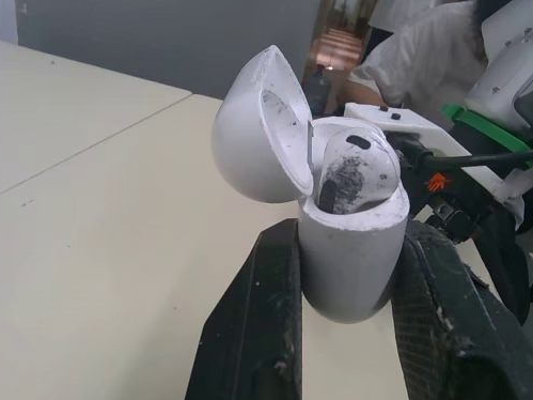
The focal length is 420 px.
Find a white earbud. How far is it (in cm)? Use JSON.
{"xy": [360, 170], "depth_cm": 7.2}
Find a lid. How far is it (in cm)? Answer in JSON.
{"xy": [263, 122], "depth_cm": 6.7}
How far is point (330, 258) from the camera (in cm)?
7.5
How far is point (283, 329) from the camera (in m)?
0.062
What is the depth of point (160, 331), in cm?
22.7
